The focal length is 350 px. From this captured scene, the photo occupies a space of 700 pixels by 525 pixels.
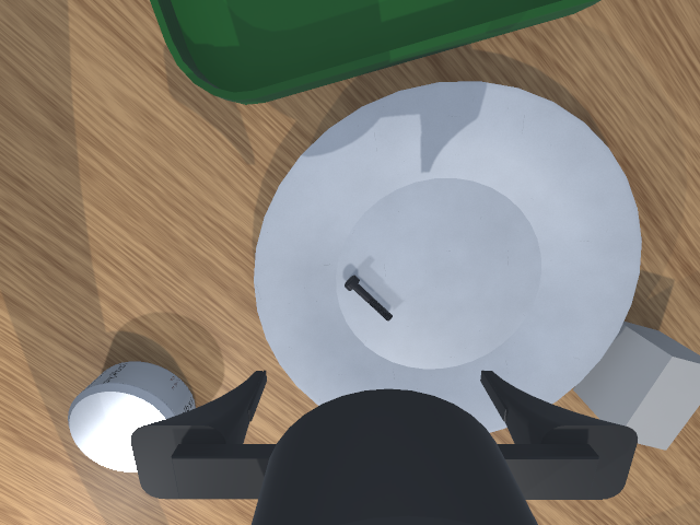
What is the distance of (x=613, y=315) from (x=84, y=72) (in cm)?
38.3

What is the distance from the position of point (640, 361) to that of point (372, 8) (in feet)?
0.945

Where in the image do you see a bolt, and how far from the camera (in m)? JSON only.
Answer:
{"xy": [366, 296], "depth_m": 0.249}

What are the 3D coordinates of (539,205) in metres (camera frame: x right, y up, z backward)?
(0.127, 0.039, -0.233)

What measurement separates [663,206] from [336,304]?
239 mm

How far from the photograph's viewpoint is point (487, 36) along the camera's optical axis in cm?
20.2

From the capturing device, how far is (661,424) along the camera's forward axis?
0.237 m

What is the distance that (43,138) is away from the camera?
228 mm

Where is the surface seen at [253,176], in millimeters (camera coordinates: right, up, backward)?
(-66, 58, -235)

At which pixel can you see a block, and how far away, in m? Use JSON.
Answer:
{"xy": [644, 385], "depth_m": 0.232}

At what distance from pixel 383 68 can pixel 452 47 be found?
4.2 cm

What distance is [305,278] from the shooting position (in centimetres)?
24.7

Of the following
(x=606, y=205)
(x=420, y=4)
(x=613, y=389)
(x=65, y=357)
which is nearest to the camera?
(x=420, y=4)

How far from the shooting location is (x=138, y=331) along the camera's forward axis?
27.3 cm

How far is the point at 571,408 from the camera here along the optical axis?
29.5 cm

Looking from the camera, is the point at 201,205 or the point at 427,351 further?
the point at 427,351

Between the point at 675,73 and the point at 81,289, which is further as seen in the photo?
the point at 81,289

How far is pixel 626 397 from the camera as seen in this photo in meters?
0.242

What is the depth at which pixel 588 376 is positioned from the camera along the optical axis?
27.7 centimetres

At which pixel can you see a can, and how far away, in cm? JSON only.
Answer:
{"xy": [124, 410], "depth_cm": 25.4}

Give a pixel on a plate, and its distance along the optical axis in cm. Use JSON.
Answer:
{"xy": [448, 249], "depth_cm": 24.6}
